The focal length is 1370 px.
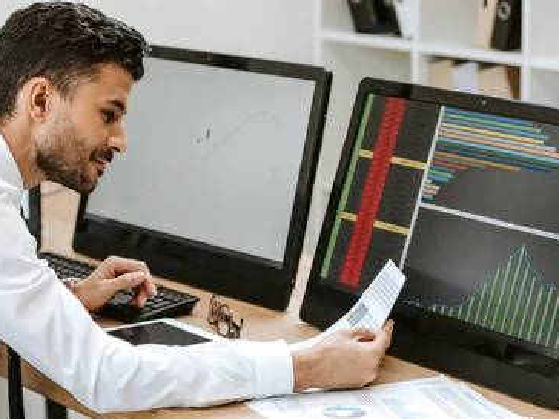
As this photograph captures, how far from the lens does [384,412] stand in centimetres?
181

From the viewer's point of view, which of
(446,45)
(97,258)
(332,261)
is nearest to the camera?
(332,261)

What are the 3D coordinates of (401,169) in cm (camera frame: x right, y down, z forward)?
(18, -6, 208)

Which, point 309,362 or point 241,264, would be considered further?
point 241,264

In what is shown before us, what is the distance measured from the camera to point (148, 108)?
8.27 ft

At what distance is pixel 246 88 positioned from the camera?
2.35 meters

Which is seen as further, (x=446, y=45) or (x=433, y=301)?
(x=446, y=45)

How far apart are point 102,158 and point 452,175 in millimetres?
511

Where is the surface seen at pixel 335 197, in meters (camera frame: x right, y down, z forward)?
(0.09, -0.02, 2.17)

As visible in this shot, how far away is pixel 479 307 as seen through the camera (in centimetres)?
196

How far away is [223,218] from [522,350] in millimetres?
683

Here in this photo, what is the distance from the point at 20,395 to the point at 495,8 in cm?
155

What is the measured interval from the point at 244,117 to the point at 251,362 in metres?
0.63

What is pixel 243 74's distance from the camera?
92.7 inches

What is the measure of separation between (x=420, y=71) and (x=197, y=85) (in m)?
0.96

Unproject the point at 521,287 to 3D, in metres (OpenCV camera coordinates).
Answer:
(0.33, 0.11, 1.91)

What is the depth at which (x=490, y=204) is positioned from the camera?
6.44 feet

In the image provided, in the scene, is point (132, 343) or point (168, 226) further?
point (168, 226)

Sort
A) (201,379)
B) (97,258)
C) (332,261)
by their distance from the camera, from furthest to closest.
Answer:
(97,258), (332,261), (201,379)

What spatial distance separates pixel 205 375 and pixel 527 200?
510mm

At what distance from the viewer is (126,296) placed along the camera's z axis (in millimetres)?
2274

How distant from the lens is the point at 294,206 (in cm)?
226

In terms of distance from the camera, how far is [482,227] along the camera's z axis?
1967mm
